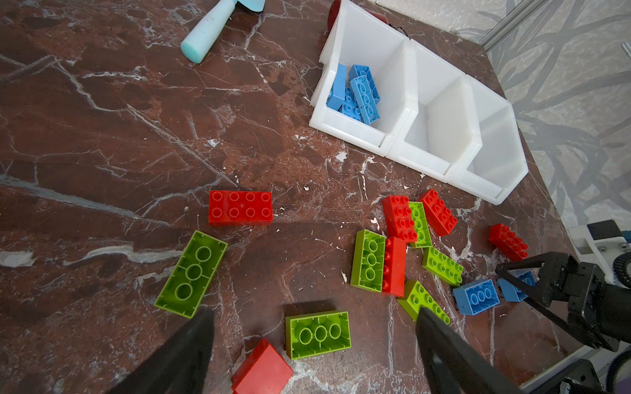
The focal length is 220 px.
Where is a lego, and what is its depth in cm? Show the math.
Pixel: (241, 206)
Edge pixels: (208, 208), (272, 208)
Apparent size = 272 - 208 = 64 px
Actual size: about 6.3 cm
Depth = focal length * actual size / apparent size = 220 * 6.3 / 64 = 21.7 cm
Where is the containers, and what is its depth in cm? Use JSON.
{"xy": [348, 135], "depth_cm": 29.9}
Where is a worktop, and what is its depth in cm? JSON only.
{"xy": [102, 136], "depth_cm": 22.2}
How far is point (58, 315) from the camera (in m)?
0.173
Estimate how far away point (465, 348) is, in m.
0.069
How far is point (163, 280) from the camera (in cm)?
20.5
